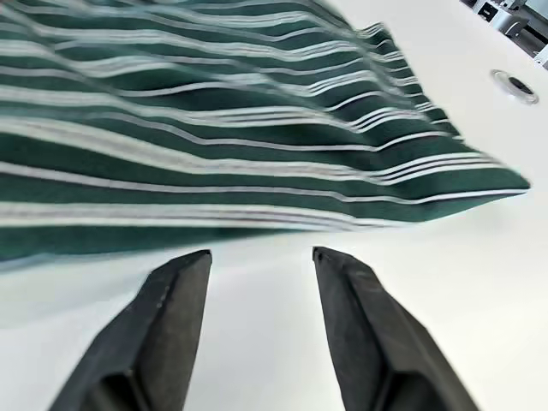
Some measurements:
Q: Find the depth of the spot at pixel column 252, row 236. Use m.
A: 0.136 m.
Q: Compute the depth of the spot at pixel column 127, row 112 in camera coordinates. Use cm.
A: 14.5 cm.
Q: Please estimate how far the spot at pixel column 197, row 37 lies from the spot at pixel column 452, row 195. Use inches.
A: 8.9 in.
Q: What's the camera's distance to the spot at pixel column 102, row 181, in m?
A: 0.124 m.
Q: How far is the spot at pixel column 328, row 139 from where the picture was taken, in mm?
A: 177 mm.
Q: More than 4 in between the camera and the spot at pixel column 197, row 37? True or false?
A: True.
